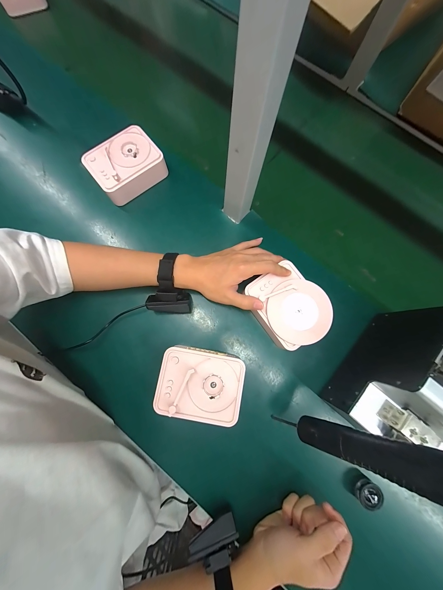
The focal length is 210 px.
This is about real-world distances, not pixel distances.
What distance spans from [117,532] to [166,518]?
0.862 ft

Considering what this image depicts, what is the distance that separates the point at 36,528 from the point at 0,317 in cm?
25.4

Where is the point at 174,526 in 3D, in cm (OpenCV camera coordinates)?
(-9.0, 44.6, 40.0)

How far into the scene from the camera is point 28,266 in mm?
272

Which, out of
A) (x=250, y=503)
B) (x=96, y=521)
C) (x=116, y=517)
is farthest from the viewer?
(x=250, y=503)

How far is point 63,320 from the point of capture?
1.203ft

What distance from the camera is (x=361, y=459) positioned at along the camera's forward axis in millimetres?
213

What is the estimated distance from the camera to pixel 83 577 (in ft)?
0.53

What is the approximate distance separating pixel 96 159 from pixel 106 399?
1.367 ft

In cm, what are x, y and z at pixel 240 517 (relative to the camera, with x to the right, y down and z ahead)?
(2.9, 33.3, 31.1)

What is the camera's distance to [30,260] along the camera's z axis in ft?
0.91

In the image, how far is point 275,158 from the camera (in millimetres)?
439

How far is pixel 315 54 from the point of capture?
1.721 ft

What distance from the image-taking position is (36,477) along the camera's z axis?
0.17 m

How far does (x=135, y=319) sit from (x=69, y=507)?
24.0 centimetres

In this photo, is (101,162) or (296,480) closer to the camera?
(296,480)

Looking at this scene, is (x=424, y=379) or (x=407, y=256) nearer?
(x=424, y=379)

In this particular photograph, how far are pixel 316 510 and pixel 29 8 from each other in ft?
3.69

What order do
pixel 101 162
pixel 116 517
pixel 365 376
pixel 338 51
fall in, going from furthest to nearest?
pixel 338 51
pixel 101 162
pixel 365 376
pixel 116 517

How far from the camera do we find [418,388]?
22.1 cm

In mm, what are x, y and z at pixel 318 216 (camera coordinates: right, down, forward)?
(202, -163, 432)

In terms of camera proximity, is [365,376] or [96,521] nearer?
[96,521]

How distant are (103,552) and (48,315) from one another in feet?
1.06
